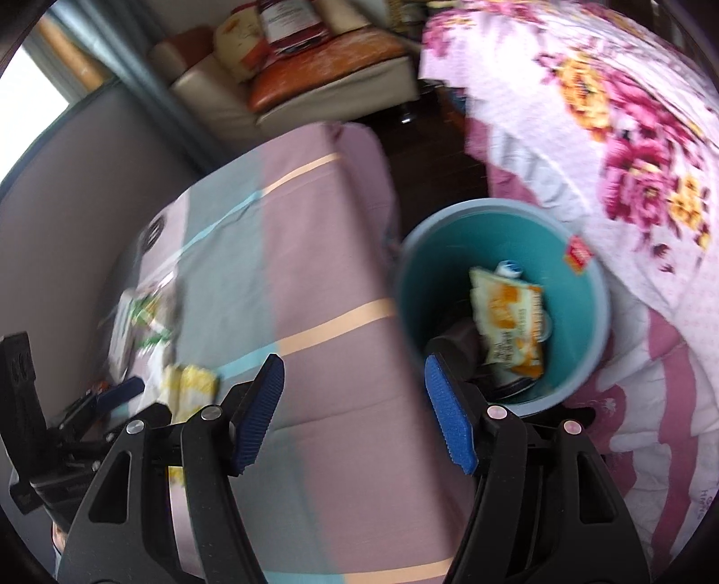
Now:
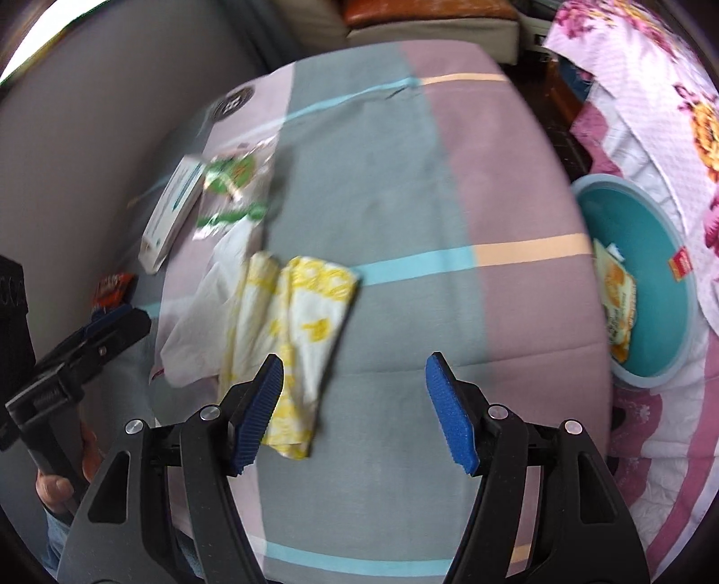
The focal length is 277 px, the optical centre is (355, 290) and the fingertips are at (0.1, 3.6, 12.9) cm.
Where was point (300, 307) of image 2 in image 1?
[190, 399]
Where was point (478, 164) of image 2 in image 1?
[286, 267]
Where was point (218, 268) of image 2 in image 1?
[152, 377]
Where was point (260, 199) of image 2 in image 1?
[168, 325]
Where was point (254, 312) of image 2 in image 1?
[170, 405]
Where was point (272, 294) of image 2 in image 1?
[179, 392]
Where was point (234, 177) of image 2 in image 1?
[150, 311]
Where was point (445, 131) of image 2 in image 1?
[268, 243]
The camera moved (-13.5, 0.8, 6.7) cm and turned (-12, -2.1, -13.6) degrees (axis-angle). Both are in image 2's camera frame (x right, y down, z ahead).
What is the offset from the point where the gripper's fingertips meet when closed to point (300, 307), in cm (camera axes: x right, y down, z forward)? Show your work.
In image 1: (190, 399)
Lens distortion: too large to triangulate
Depth by eye ≈ 17.4 cm
Right of the camera = (x - centre x) × depth / focal length = (300 - 355) × 17.4 / 277 = -3.5 cm
Down from the camera = (y - centre y) × depth / focal length = (307 - 290) × 17.4 / 277 = 1.1 cm
From the fingertips = (right, down, depth) - fingertips = (-3.5, 1.1, 17.4) - (0.1, 3.6, 12.9) = (-3.6, -2.5, 4.5) cm
Between the fingers? no
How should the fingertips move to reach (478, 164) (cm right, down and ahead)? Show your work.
In image 1: (286, 267)
Lens distortion: too large to triangulate
Depth by eye ≈ 17.8 cm
Right of the camera ≈ 9.3 cm
Down from the camera ≈ -9.5 cm
From the fingertips = (right, down, depth) - fingertips = (9.3, -9.5, 17.8) - (0.1, 3.6, 12.9) = (9.2, -13.1, 4.9) cm
Between the fingers? no
